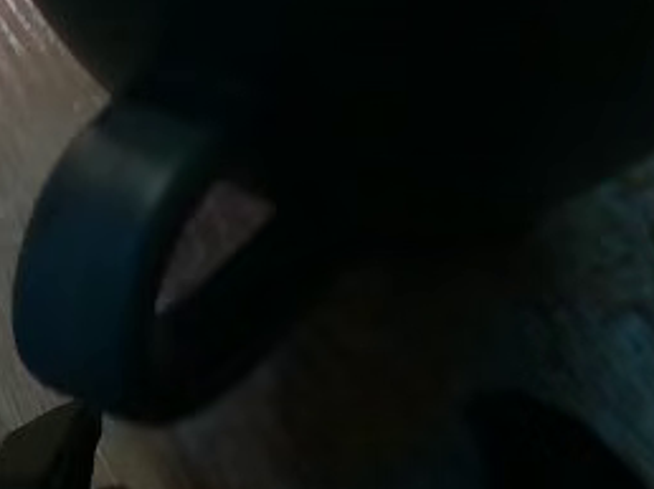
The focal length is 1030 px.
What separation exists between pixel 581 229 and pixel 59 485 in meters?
0.076

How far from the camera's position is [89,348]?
0.078 meters

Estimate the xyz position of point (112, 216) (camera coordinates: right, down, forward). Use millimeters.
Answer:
(-17, -2, 78)

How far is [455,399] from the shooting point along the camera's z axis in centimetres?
12.3

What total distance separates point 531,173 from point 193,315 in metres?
0.036

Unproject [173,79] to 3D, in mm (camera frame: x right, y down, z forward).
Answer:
(-13, -14, 86)

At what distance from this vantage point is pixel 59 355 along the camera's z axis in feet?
0.260

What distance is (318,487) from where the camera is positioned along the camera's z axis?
0.407ft

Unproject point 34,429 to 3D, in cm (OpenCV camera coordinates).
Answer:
(-2.8, 1.8, 9.5)

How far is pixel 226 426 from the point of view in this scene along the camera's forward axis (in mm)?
128

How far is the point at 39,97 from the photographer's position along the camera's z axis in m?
0.170

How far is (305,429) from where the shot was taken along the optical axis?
12.7 centimetres

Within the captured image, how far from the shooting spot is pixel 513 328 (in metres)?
0.126

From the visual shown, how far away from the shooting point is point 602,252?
136mm
